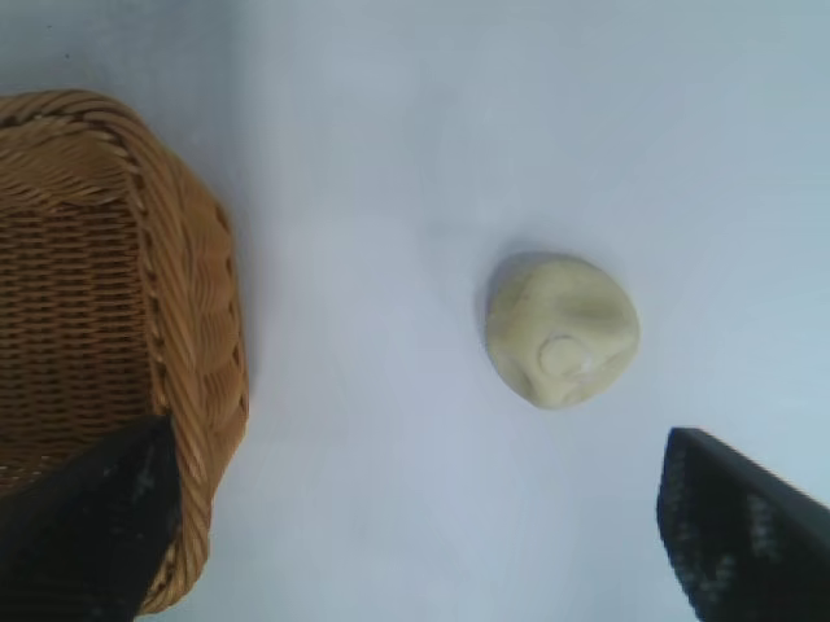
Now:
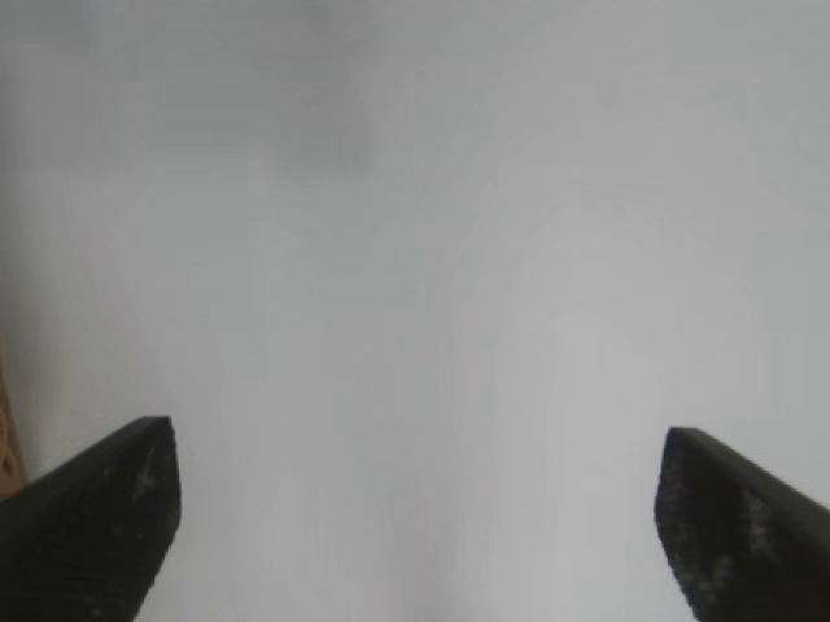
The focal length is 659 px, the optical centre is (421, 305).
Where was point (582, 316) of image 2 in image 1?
[785, 203]
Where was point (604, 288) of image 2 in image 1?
[811, 171]
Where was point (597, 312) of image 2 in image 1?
[802, 199]
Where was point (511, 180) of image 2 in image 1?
[704, 58]
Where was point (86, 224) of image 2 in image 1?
[309, 120]
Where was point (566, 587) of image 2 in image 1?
hidden
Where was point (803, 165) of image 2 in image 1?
out of view
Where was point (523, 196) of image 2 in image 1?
[717, 73]
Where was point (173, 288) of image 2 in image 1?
[376, 176]
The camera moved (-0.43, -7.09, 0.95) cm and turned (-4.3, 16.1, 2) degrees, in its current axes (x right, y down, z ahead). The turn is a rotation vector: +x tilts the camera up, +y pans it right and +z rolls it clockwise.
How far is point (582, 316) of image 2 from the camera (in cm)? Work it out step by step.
Match in image 1: (785, 203)
Lens distortion: small
With the camera's turn undone = (785, 203) rotated by (4.3, -16.1, -2) degrees = (570, 156)
Shift in y = 156 − 316 = -160 px
Pixels from centre = 156 − 305 = -149 px
Depth = (focal length × move down − pixels from centre × move ahead) ÷ shift = (659 × (-7.09) − (-149) × 0.95) ÷ (-160) = (-4672.31 − (-141.55)) ÷ (-160) = -4530.76 ÷ (-160) = 28.3 cm
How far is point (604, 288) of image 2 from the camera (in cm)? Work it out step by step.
Match in image 1: (811, 171)
Lens distortion: small
With the camera's turn undone = (811, 171) rotated by (4.3, -16.1, -2) degrees = (591, 127)
Shift in y = 127 − 288 = -161 px
Pixels from centre = 127 − 305 = -178 px
Depth = (focal length × move down − pixels from centre × move ahead) ÷ shift = (659 × (-7.09) − (-178) × 0.95) ÷ (-161) = (-4672.31 − (-169.1)) ÷ (-161) = -4503.21 ÷ (-161) = 28.0 cm
